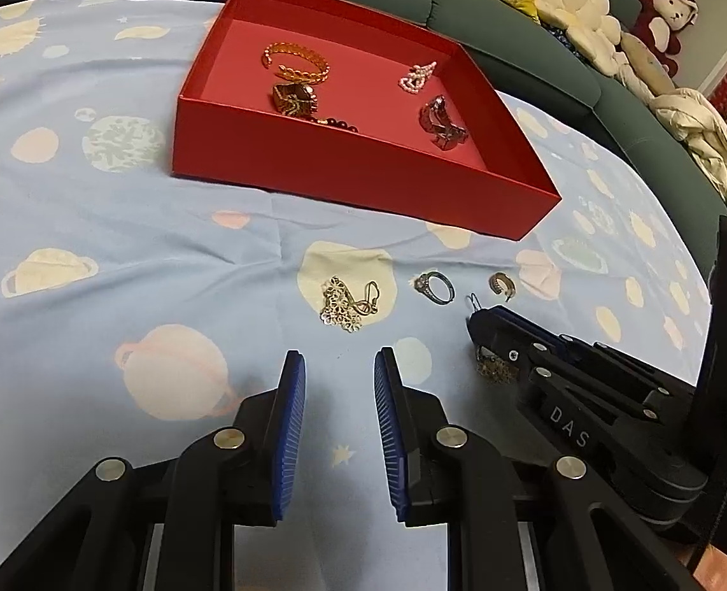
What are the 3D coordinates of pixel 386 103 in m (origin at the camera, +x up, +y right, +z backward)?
(0.163, 0.021, -0.309)

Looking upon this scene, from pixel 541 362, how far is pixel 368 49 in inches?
13.75

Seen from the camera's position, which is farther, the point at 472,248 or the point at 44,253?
the point at 472,248

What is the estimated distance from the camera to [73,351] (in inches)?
4.83

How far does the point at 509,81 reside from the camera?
36.87 inches

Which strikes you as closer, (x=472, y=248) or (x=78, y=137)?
(x=78, y=137)

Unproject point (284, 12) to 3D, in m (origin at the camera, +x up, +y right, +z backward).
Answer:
(0.270, -0.072, -0.301)

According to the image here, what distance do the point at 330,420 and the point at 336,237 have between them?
0.094 metres

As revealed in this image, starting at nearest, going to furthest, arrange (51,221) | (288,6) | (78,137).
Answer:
(51,221), (78,137), (288,6)

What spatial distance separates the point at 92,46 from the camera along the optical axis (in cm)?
21.2

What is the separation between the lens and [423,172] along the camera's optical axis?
20.5 cm

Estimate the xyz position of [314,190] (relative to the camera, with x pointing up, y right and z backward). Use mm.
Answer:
(57, -27, -210)

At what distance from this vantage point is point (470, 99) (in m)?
0.336

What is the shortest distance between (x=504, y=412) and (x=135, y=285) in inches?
7.41

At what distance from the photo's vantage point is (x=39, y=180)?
14.6 cm

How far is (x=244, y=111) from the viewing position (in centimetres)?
15.8

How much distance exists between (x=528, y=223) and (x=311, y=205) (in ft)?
0.494

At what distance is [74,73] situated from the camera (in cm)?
18.7

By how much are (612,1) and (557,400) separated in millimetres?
2183

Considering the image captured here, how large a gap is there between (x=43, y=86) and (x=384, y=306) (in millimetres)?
268

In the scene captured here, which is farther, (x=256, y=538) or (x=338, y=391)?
(x=338, y=391)

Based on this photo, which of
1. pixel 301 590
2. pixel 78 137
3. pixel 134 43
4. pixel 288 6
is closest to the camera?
pixel 301 590

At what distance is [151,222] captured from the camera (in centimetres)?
16.6
